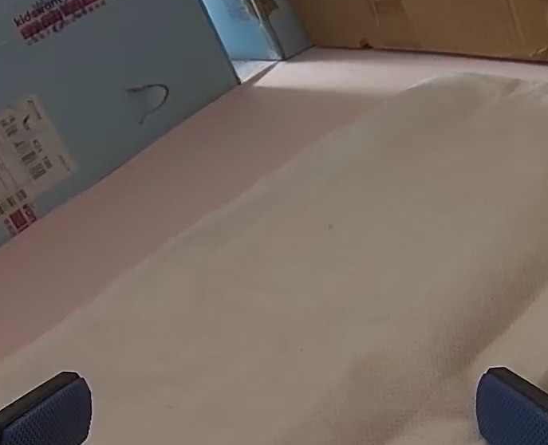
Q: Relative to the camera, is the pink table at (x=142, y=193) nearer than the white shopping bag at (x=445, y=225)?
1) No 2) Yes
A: 1) No
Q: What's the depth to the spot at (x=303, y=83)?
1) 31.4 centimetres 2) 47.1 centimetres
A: 2) 47.1 centimetres
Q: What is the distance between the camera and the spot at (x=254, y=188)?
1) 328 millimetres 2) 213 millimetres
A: 1) 328 millimetres
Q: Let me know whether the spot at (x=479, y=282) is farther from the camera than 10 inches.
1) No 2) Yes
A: 1) No
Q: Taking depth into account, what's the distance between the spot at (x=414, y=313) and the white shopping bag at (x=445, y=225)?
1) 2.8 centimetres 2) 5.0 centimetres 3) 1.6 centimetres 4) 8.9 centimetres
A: 2) 5.0 centimetres
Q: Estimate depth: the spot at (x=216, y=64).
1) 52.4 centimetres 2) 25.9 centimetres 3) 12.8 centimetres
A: 1) 52.4 centimetres
